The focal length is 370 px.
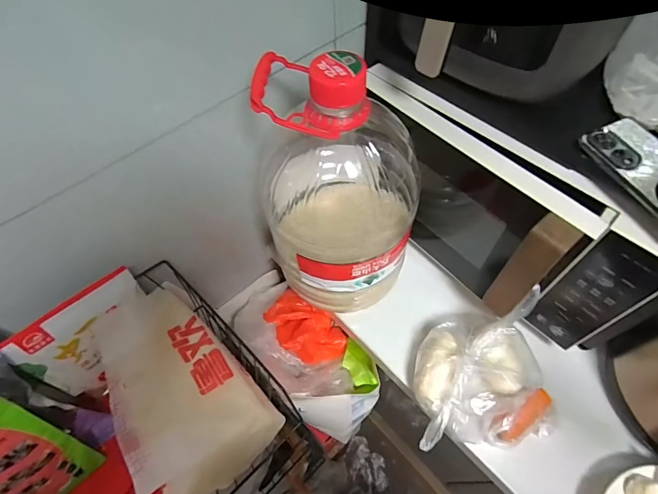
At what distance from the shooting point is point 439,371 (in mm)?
580

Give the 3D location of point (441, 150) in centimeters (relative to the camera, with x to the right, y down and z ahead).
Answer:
(18.3, -15.6, 60.8)

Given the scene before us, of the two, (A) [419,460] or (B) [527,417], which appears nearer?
(B) [527,417]

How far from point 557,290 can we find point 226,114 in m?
0.54

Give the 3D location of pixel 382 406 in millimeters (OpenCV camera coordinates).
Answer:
(187, 552, 1300)

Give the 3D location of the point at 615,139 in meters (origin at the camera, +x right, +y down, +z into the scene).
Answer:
(0.331, -0.123, 0.432)

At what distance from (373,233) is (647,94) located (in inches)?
15.47

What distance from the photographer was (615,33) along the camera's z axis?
46.1cm

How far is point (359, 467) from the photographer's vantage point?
3.980 ft

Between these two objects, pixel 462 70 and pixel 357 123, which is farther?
pixel 462 70

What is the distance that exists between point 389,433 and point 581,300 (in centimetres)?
93.3

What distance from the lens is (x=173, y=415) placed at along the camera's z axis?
1.588 ft

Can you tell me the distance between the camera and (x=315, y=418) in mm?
772

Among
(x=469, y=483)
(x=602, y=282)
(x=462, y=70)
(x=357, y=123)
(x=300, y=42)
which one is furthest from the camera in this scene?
(x=469, y=483)

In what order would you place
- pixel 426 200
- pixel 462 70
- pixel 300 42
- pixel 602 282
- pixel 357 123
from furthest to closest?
pixel 426 200, pixel 300 42, pixel 462 70, pixel 602 282, pixel 357 123

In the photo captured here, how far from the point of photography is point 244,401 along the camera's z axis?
485 millimetres

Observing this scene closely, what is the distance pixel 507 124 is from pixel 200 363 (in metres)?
0.56

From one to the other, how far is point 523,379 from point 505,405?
55 mm

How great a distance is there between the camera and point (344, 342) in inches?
29.61

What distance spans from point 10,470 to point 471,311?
2.330ft

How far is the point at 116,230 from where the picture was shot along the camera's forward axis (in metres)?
0.54

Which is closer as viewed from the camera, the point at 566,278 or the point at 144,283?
the point at 566,278

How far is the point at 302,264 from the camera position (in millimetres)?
554
